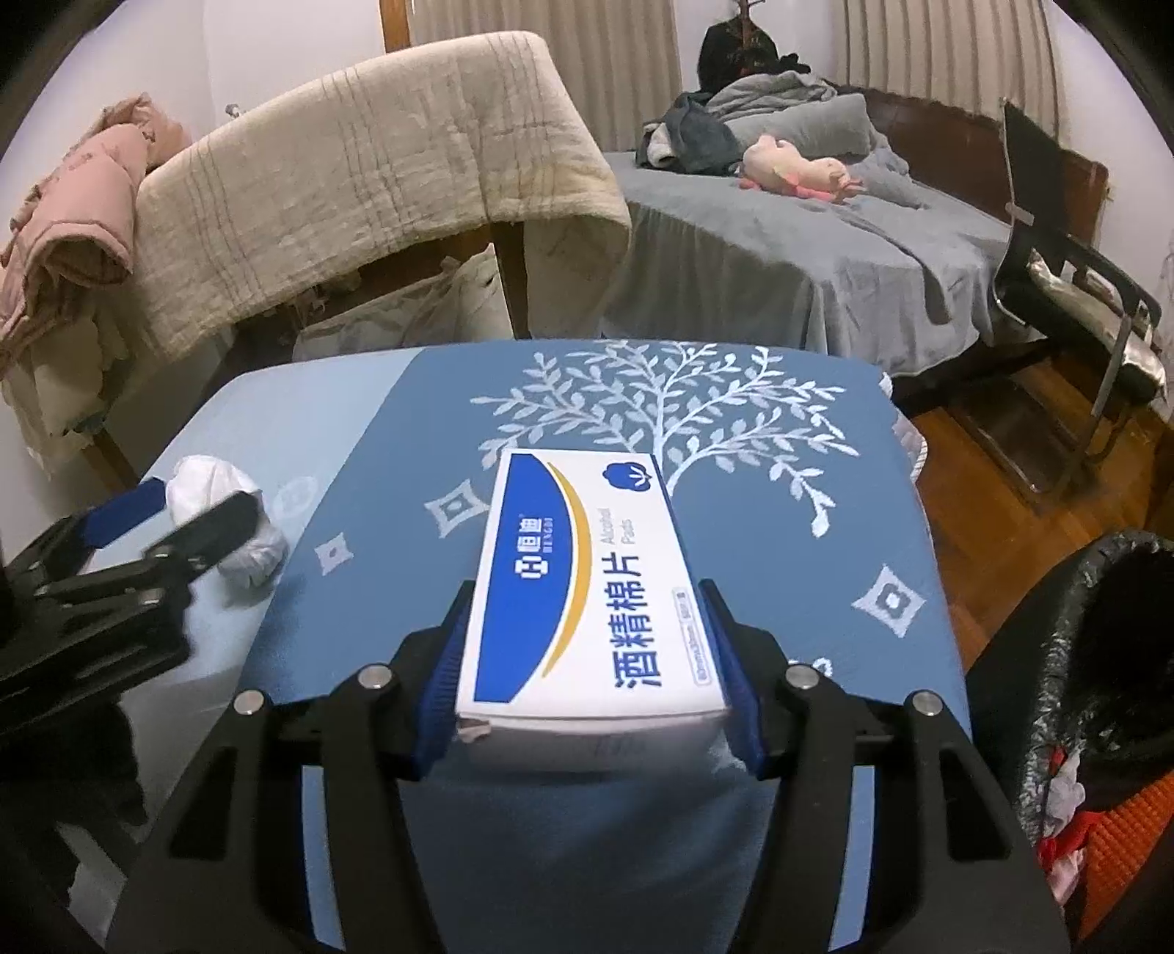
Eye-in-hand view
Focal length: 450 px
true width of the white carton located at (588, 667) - 5.3 cm
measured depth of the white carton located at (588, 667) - 8.7 cm
